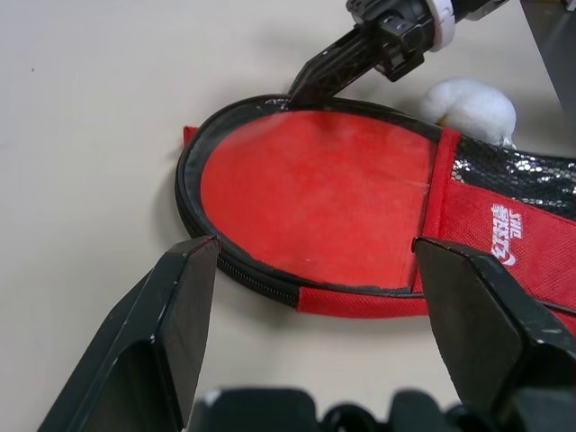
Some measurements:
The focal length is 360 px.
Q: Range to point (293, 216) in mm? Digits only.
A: 202
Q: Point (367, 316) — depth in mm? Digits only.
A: 169
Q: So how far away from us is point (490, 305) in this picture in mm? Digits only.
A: 67
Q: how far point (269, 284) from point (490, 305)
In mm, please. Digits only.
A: 116
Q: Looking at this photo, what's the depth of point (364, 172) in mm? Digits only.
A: 227
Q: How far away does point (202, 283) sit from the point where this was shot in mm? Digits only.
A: 85
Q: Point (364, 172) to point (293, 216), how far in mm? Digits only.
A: 59
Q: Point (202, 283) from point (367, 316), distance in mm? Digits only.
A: 107
